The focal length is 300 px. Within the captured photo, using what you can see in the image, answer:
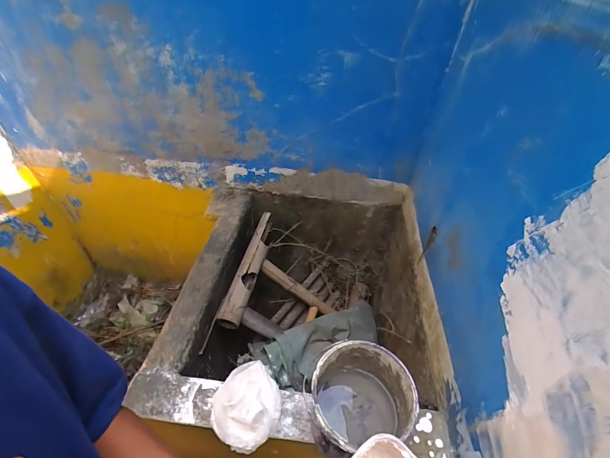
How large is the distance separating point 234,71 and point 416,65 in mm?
714

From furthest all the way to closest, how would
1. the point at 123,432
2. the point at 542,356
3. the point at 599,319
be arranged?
the point at 542,356, the point at 599,319, the point at 123,432

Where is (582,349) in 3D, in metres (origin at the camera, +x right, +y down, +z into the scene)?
(0.346, 0.150, 0.378)

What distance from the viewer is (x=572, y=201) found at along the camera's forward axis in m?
0.43

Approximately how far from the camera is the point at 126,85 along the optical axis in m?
0.77

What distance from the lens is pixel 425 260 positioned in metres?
1.01

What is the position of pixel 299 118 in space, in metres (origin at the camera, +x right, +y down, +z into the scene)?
(-0.018, -0.384, 1.051)

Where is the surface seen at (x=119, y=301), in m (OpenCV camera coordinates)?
(-0.854, 0.333, 1.396)

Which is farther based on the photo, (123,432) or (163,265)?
(163,265)

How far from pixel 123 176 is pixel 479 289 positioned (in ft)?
3.70

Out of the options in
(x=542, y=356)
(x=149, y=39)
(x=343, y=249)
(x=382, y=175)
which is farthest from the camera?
(x=343, y=249)

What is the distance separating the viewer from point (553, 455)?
39.7 cm

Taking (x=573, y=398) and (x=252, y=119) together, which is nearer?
(x=573, y=398)

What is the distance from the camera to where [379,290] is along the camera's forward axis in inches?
66.59

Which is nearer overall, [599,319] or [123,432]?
[123,432]

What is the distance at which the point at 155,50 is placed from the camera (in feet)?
2.23

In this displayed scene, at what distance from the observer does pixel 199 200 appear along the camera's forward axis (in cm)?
115.4

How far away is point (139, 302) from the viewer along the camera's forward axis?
1407mm

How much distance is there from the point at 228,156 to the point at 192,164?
12.4 cm

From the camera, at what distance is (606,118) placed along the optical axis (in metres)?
0.40

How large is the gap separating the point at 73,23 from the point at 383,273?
152.0 cm

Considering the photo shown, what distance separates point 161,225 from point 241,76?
707mm

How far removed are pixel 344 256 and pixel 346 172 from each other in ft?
1.58
